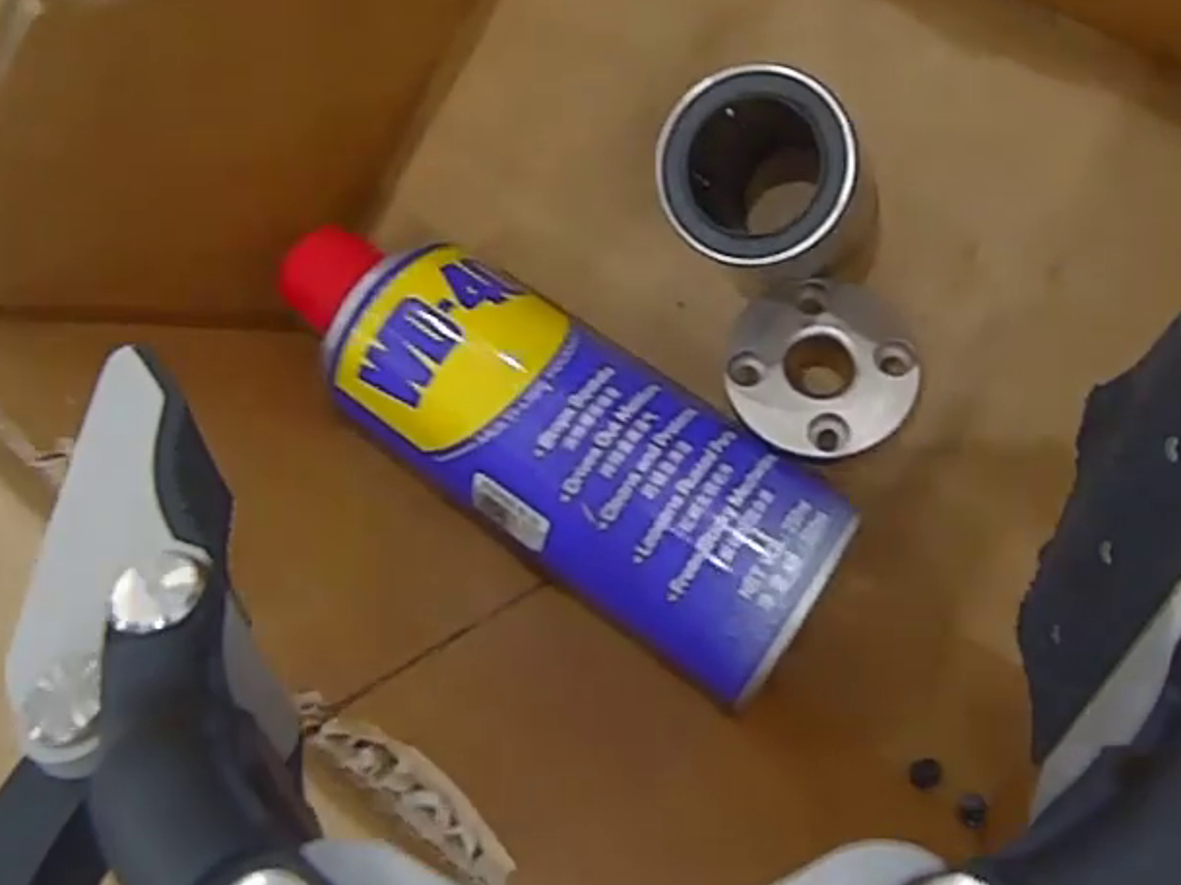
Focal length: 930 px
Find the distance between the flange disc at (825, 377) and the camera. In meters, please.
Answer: ~0.275 meters
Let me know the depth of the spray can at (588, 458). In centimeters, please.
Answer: ~24.6 centimeters
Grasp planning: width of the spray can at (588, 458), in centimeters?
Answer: ~6.0 centimeters
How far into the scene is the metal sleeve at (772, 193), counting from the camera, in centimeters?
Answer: ~29.0 centimeters
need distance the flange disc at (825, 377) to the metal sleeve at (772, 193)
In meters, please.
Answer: ~0.060 meters
